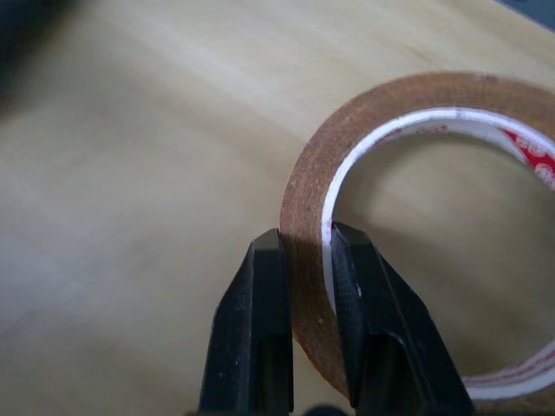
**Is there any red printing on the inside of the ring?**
Yes, there is red printing on the white inner core.

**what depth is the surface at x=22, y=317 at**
10.5 centimeters

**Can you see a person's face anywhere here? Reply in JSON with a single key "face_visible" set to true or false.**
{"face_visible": false}

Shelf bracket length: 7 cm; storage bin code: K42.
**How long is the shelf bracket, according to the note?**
The shelf bracket is 7 cm long.

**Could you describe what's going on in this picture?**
Two dark gripper fingers are closed around one side of a roll of brown tape, with one finger inside the ring and the other outside. Behind it is a pale, wood-like surface, and there are dark blurry areas in the top corners.

